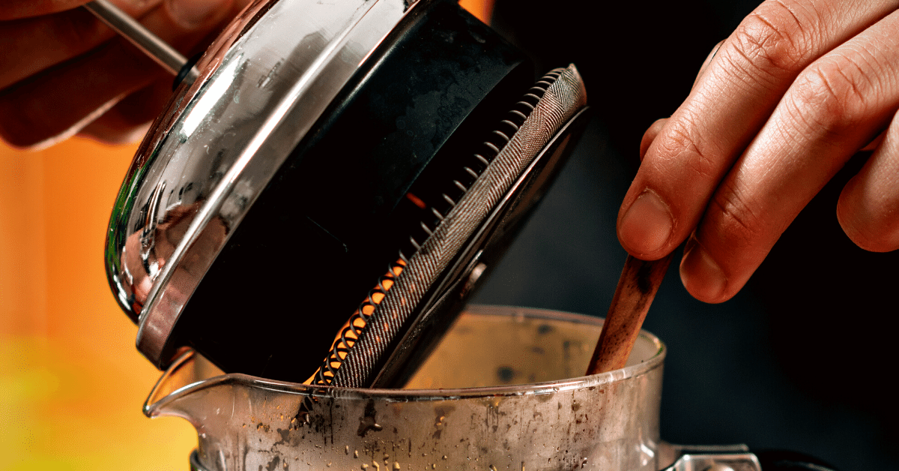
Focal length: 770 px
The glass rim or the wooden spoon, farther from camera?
wooden spoon
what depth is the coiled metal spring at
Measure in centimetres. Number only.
16.2
